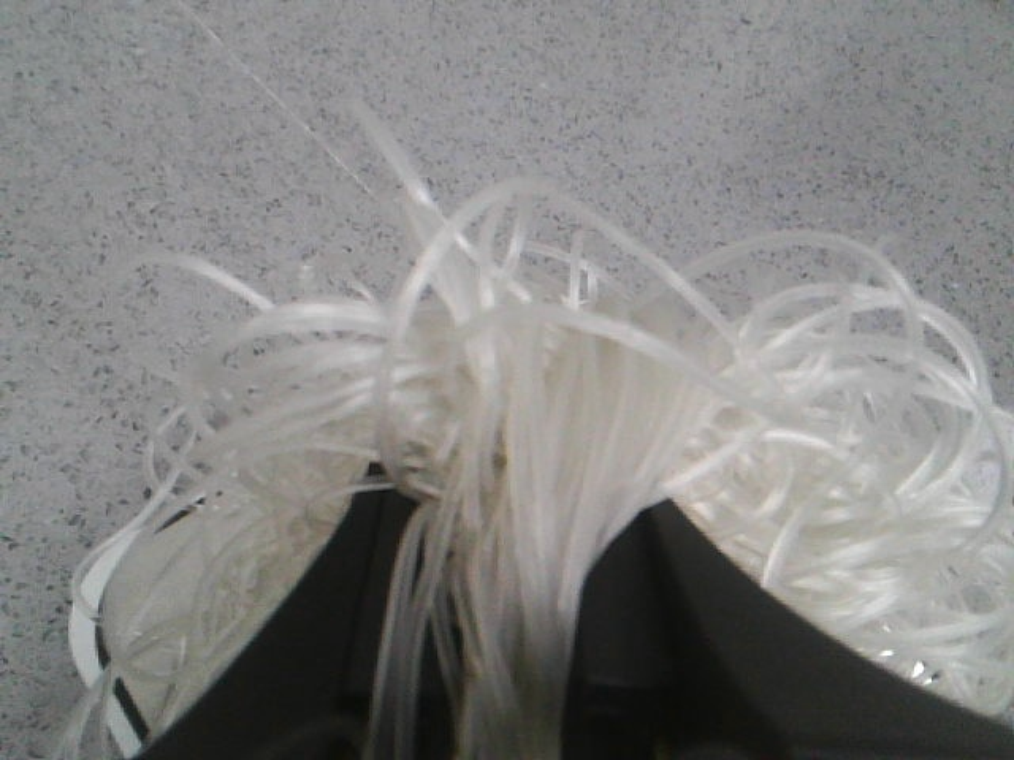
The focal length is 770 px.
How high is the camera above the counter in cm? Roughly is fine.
20
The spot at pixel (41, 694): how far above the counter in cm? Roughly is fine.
0
